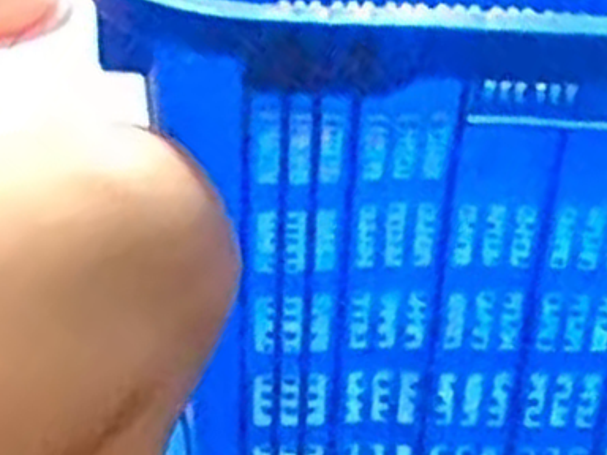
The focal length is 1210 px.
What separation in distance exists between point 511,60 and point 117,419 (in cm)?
24.3

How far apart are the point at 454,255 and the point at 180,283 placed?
17.2 cm

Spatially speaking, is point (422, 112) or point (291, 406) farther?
point (291, 406)

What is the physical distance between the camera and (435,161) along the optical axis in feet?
1.99

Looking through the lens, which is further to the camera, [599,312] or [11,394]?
[599,312]

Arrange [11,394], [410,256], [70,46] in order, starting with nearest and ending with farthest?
[11,394] < [410,256] < [70,46]

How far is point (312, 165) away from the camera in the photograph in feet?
1.97

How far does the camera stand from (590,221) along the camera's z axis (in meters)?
0.63

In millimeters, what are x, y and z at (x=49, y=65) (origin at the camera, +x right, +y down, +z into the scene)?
(-381, -244, 1830)

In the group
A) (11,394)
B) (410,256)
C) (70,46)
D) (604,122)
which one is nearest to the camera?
(11,394)

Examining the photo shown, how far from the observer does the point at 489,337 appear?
2.199ft

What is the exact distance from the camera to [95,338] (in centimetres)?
53.4

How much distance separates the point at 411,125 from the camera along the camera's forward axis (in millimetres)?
588

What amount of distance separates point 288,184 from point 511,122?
0.12 m

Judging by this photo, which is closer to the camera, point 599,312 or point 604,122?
point 604,122

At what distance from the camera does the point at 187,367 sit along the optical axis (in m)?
0.56

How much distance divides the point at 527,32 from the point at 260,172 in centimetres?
15.0

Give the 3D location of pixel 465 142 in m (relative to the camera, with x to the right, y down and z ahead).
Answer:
(0.081, -0.042, 0.599)

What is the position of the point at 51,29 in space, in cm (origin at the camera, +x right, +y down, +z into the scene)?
(-38.2, -30.1, 184.5)

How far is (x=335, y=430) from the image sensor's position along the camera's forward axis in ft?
2.31

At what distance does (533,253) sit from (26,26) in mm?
1363

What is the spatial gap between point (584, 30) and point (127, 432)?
0.28 meters

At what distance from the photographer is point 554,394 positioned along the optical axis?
2.267 feet
